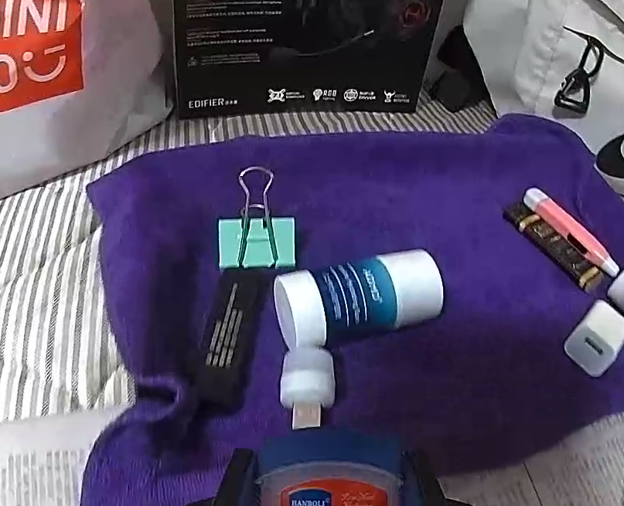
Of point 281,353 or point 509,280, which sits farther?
point 509,280

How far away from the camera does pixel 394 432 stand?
198 millimetres

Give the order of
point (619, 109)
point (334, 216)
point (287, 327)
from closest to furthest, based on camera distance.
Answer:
point (287, 327), point (334, 216), point (619, 109)

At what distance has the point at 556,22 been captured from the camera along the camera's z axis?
0.32 metres

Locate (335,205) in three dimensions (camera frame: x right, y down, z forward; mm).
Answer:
(15, -30, 305)

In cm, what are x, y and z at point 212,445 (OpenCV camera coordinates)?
(-4.3, 8.0, 18.6)

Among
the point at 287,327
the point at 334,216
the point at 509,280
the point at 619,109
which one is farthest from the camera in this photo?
the point at 619,109

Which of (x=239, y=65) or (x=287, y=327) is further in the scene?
(x=239, y=65)

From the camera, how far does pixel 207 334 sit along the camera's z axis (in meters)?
0.22

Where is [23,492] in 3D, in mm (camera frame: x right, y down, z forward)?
(-130, 98, 162)

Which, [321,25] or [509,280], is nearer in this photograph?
[509,280]

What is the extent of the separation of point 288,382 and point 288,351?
0.109 ft

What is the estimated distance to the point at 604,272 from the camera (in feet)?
0.94

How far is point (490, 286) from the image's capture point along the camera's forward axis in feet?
0.88

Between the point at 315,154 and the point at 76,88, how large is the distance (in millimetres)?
160

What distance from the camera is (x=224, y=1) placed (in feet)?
1.03

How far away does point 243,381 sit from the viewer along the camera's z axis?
207 mm

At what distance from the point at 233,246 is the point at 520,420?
175mm

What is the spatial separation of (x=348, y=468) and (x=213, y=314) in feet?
0.45

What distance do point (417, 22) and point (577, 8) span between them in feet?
0.44

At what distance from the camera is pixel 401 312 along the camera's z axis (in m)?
0.22

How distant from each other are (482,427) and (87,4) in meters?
0.30

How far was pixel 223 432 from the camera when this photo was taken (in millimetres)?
192
